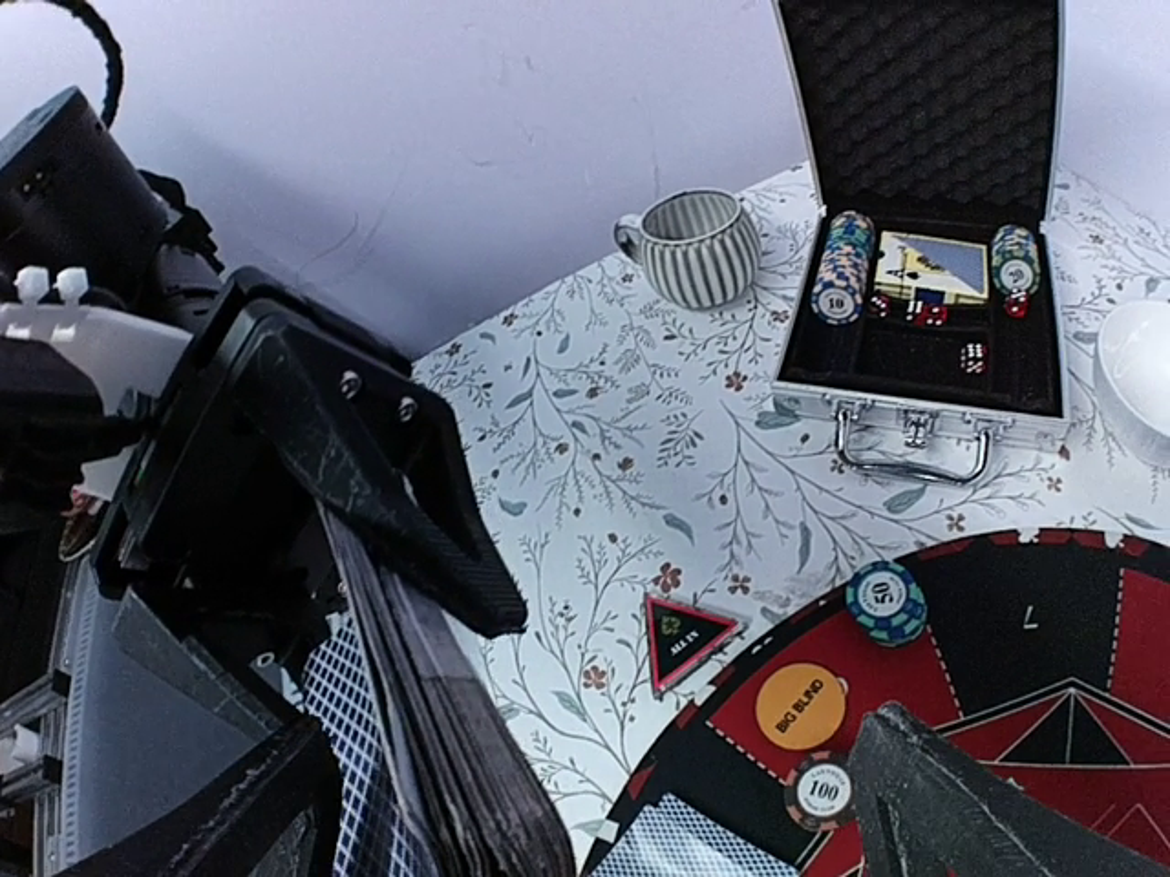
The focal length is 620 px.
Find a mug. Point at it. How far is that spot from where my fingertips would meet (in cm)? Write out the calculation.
Where the fingertips would meet: pixel (596, 754), depth ~ 9.3 cm
Mug: pixel (697, 245), depth ~ 45.6 cm
Ahead = object depth - fingertip depth = 45.6 - 9.3 = 36.3 cm
Right of the fingertips ~ 8.2 cm
Down from the fingertips ~ -19.7 cm
Total distance = sqrt(ahead**2 + right**2 + down**2) = sqrt(36.3**2 + 8.2**2 + (-19.7)**2) = 42.1 cm
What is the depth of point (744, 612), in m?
0.348
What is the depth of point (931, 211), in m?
0.440
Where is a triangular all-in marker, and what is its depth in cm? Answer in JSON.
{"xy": [684, 634], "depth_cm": 34.5}
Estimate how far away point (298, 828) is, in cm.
7.9
